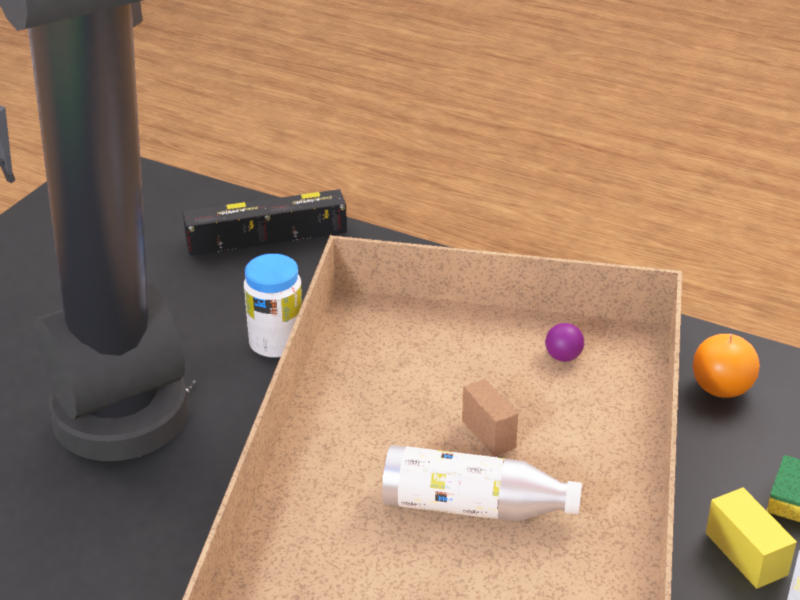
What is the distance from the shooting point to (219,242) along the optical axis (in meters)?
1.670

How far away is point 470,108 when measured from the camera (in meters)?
3.649

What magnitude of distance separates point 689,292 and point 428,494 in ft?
5.943

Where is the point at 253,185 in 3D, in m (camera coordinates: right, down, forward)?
(-0.359, -0.281, 3.343)

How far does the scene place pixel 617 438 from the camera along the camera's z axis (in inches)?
55.06

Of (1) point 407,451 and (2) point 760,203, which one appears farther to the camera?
(2) point 760,203

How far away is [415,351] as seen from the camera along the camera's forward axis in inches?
59.61

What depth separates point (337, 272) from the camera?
1.595 meters

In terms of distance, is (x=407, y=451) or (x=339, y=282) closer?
(x=407, y=451)

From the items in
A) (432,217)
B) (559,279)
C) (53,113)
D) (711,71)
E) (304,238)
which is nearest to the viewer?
(53,113)

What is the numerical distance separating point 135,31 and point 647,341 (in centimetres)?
285.2

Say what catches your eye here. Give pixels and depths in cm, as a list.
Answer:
- block [750,537]: 123.2 cm
- box [489,417]: 135.8 cm

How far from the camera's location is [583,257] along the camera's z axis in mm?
3088

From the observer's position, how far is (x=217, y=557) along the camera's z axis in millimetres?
1215

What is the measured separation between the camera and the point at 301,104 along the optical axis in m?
3.672

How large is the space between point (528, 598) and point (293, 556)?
0.221 metres

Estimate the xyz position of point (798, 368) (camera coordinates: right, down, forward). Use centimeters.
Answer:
(43.6, 7.5, 149.2)

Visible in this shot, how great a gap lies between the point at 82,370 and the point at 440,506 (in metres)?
0.368
